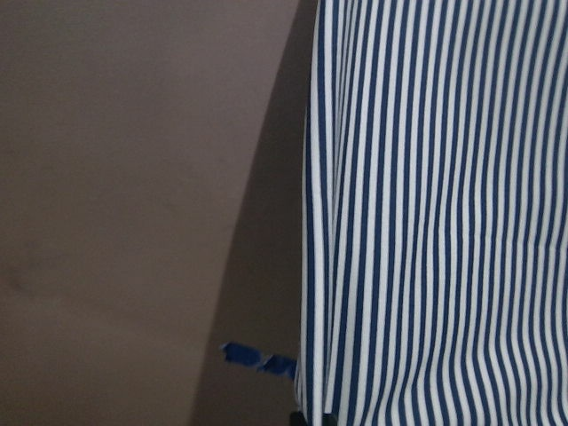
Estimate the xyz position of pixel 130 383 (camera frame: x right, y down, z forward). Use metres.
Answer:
(-0.084, 0.092, 0.225)

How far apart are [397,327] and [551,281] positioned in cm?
10.0

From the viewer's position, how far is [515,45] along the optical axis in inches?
8.88

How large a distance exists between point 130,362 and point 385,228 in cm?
15.5

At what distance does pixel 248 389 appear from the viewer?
9.11 inches

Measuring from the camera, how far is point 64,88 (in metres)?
0.217

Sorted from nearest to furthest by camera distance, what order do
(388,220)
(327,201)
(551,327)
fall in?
(327,201)
(388,220)
(551,327)

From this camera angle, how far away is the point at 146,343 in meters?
0.226

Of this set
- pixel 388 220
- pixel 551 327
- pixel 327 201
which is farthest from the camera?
pixel 551 327

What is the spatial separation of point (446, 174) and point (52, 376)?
239 millimetres

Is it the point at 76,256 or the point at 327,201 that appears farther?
the point at 76,256

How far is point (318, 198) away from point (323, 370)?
0.061 metres

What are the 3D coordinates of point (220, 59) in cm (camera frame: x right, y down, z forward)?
(-3.4, -8.2, 21.8)

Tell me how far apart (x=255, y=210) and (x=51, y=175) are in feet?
0.359

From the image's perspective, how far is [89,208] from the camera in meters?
0.220

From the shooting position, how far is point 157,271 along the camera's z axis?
0.737 feet

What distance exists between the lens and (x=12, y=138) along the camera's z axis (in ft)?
0.711

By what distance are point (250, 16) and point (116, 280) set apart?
158 millimetres

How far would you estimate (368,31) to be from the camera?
8.36 inches

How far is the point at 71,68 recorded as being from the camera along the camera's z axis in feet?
0.710

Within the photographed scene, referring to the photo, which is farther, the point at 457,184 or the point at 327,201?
the point at 457,184

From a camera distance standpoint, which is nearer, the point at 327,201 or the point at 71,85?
the point at 327,201

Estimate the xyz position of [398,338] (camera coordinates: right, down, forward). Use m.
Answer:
(0.057, 0.062, 0.208)
